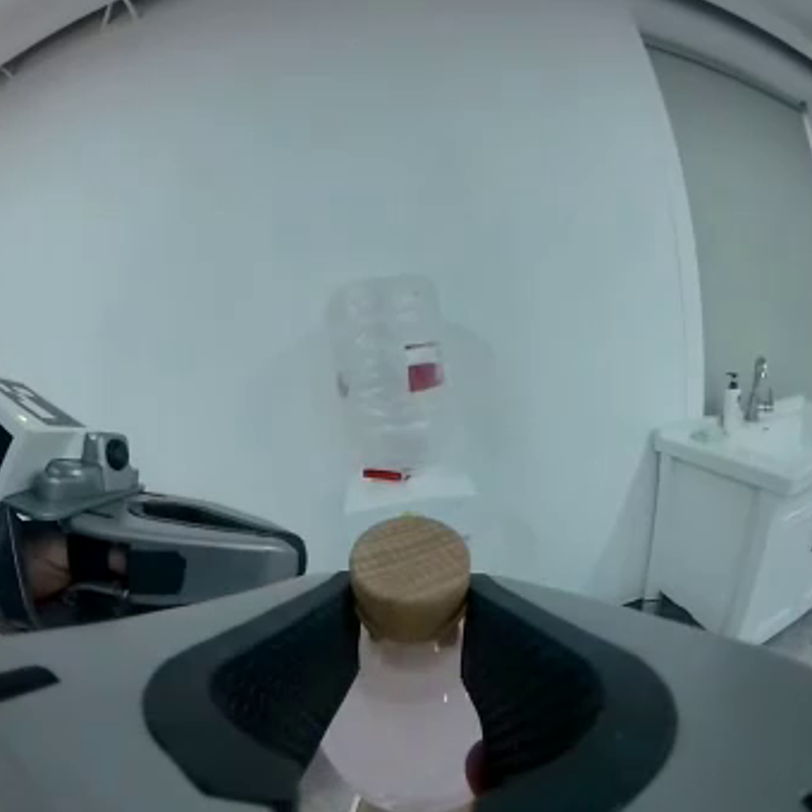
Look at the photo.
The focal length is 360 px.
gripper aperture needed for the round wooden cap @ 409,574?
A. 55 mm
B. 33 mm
B
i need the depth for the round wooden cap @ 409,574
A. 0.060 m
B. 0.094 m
B
